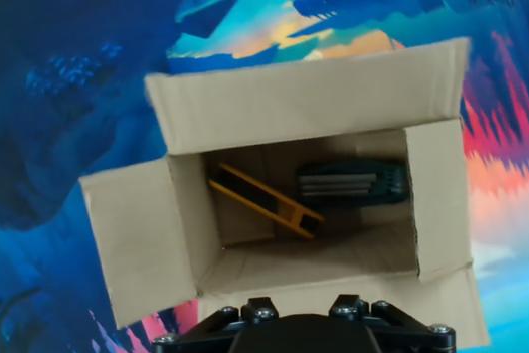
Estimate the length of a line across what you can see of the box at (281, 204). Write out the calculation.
True size: about 25.0 cm
Opposite edges: (91, 217), (465, 193)
Size in the image = sqrt((465 - 91)^2 + (217 - 193)^2) = 375 px
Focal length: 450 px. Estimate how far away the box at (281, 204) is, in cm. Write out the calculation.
Depth = focal length * true size / size in the image = 450 * 25.0 / 375 = 30.0 cm
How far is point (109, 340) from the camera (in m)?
0.478
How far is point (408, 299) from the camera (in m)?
0.326
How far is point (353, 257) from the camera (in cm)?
37.8
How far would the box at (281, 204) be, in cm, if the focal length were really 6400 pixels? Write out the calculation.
Depth = focal length * true size / size in the image = 6400 * 25.0 / 375 = 426.7 cm
